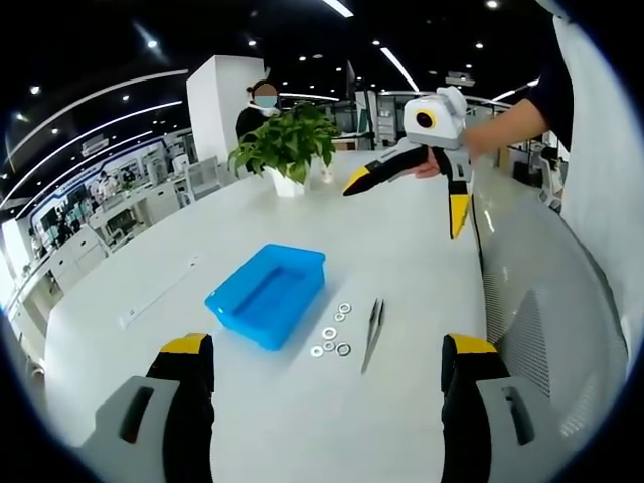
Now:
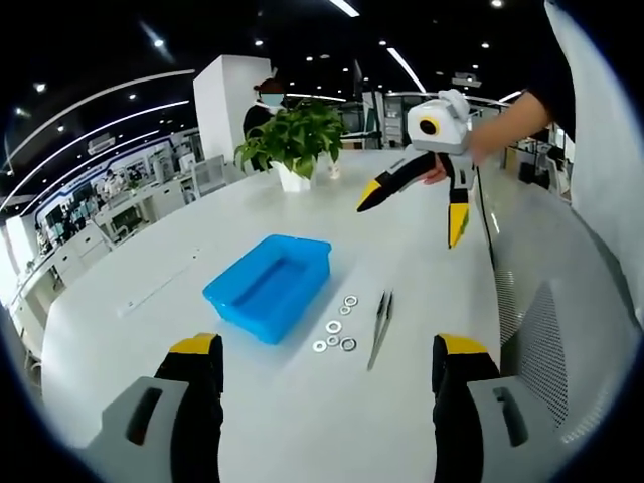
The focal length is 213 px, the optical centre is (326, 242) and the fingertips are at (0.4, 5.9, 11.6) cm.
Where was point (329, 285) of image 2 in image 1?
[324, 293]
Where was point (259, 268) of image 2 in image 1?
[256, 277]
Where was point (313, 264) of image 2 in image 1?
[308, 273]
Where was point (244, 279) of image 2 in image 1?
[242, 288]
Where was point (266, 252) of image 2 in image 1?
[263, 261]
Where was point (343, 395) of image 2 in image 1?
[340, 397]
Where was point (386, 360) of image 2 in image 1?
[379, 364]
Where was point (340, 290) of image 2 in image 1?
[334, 298]
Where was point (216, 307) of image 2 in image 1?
[218, 316]
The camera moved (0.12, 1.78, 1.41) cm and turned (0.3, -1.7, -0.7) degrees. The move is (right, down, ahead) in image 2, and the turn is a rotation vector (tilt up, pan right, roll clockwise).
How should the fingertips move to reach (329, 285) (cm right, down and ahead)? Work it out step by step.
Match in image 1: (324, 293)
Lens distortion: small
With the camera's turn undone = (324, 293) rotated by (-0.3, 1.7, 0.7) degrees = (330, 294)
Parallax in y = 294 − 285 = 9 px, too small to triangulate
Depth ≈ 31.6 cm
Right of the camera = (x − centre x) × depth / focal length = (329 − 326) × 31.6 / 213 = 0.4 cm
Down from the camera = (y − centre y) × depth / focal length = (285 − 242) × 31.6 / 213 = 6.4 cm
Offset = (right, down, depth) − fingertips = (0.4, 6.4, 31.6) − (0.4, 5.9, 11.6) = (0.0, 0.5, 20.0) cm
Between the fingers? no
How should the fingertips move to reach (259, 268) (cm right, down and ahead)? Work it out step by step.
Match in image 1: (256, 277)
Lens distortion: small
With the camera's turn undone = (256, 277) rotated by (-0.3, 1.7, 0.7) degrees = (262, 277)
Parallax in y = 277 − 268 = 9 px, too small to triangulate
Depth ≈ 34.0 cm
Right of the camera ≈ -11.2 cm
Down from the camera ≈ 4.3 cm
Offset = (right, down, depth) − fingertips = (-11.2, 4.3, 34.0) − (0.4, 5.9, 11.6) = (-11.6, -1.6, 22.4) cm
Between the fingers? no
